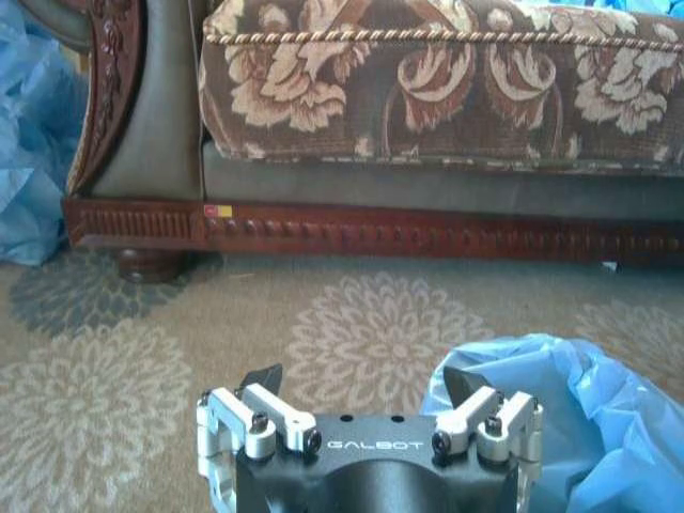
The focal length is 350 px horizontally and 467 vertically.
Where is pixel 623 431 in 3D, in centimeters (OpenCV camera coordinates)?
(20.8, 9.7, 26.0)

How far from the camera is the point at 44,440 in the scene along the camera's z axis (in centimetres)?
50.4

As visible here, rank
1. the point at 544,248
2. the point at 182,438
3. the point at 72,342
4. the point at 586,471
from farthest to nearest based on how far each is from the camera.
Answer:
1. the point at 544,248
2. the point at 72,342
3. the point at 182,438
4. the point at 586,471

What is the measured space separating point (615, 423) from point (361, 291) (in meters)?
0.597

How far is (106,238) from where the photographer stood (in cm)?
69.8

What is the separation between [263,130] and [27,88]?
0.674 metres

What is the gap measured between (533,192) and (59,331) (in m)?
0.993

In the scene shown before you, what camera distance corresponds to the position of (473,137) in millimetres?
622

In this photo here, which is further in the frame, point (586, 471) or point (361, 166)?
point (361, 166)

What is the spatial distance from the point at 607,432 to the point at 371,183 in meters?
0.533

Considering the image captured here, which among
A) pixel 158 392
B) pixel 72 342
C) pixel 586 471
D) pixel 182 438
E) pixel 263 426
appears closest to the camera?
pixel 263 426

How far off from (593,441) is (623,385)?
0.043m

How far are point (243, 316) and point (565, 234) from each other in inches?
29.50

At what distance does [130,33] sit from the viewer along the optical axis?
57.9 cm

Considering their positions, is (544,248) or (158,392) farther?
(544,248)

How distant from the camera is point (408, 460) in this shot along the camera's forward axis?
11.8 centimetres

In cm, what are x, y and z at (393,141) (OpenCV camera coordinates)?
(8.3, -15.6, 61.3)

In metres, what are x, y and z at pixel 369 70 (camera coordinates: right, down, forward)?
(0.037, -0.236, 0.575)

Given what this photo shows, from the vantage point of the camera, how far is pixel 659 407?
0.264 metres

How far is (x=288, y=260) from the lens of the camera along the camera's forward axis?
0.894 metres

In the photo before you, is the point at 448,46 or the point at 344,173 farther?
the point at 344,173

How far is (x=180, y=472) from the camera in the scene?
1.602 ft

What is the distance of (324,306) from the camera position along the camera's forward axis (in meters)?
0.783
